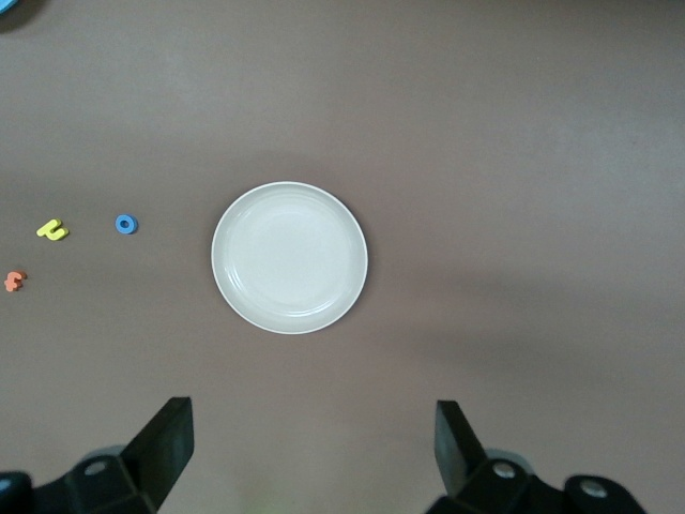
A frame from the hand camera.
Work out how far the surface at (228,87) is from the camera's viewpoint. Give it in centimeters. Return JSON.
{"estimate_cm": 50.5}
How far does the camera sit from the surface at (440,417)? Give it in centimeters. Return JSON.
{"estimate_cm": 14.0}
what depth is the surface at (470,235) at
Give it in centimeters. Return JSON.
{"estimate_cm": 53.8}
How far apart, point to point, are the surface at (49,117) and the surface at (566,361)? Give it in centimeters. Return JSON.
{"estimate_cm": 75.7}
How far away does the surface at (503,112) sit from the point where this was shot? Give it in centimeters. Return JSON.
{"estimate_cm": 50.4}
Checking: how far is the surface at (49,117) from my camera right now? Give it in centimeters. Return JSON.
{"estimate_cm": 51.8}
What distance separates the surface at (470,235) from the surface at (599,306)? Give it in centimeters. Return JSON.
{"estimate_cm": 20.6}
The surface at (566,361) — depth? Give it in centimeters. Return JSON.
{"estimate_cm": 57.5}
